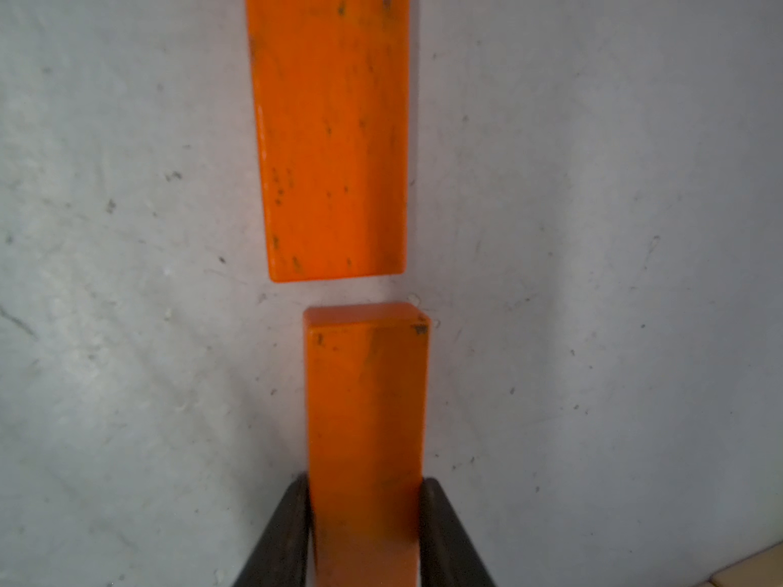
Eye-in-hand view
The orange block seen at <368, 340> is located 1.9 in from the end effector's fingertips.
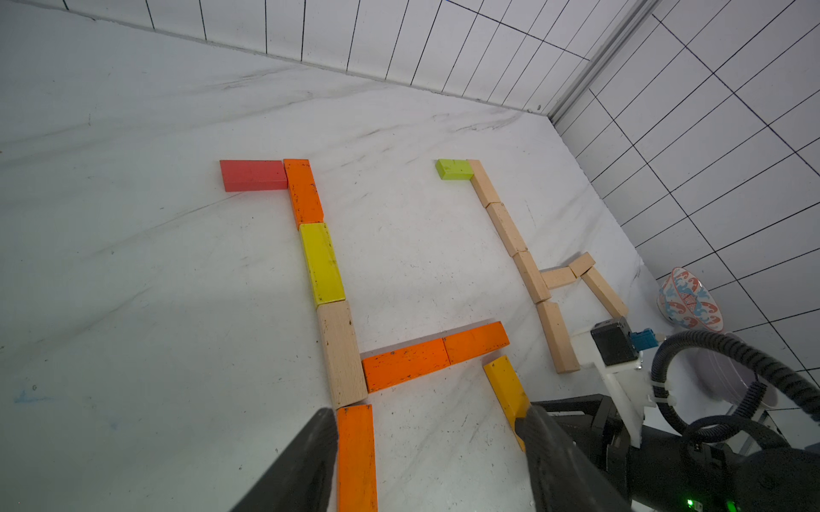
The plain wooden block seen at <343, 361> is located 7.3 in from the end effector's fingertips.
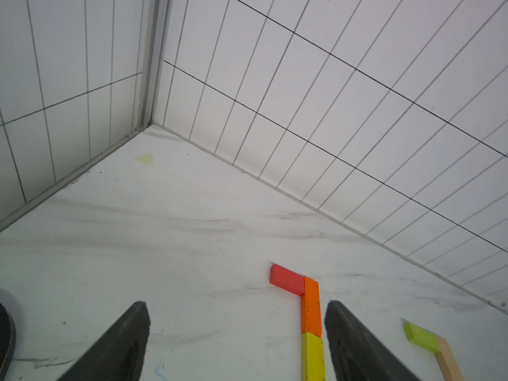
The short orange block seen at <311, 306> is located 12.6 in from the end effector's fingertips.
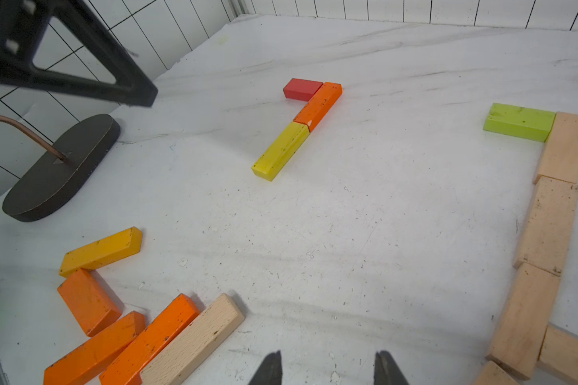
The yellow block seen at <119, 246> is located 12.8 in from the end effector's fingertips.
